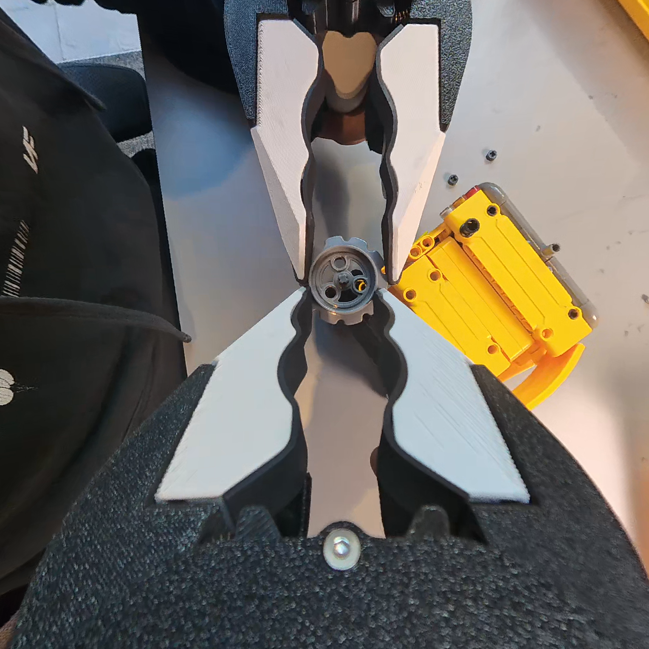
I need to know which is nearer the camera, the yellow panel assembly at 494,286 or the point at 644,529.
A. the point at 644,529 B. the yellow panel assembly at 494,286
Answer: B.
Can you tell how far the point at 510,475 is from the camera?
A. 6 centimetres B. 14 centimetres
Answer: A.
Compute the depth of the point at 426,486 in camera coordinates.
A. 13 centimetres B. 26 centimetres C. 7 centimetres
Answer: C.
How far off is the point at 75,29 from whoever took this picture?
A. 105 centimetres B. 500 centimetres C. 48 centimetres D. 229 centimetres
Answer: A.
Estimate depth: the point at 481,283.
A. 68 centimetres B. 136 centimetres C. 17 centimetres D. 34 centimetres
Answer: C.
